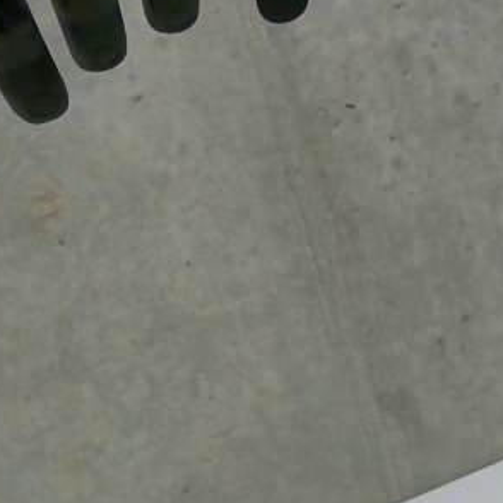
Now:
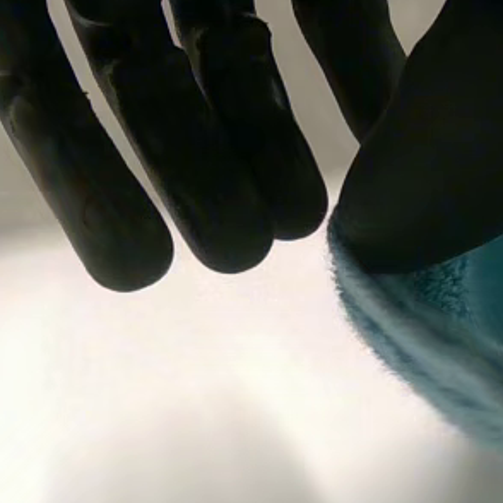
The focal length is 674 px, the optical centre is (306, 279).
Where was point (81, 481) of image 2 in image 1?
out of view
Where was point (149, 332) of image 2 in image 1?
out of view
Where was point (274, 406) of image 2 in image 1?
out of view
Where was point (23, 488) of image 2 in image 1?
out of view
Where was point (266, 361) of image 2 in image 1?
out of view
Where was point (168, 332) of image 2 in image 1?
out of view
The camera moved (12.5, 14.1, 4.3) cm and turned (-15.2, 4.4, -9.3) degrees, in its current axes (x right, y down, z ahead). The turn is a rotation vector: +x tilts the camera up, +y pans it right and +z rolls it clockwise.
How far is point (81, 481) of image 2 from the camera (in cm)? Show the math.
In image 1: out of view, so can't triangulate
Depth: about 32.9 cm
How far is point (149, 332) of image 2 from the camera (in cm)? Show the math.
In image 1: out of view, so can't triangulate
Depth: about 45.4 cm
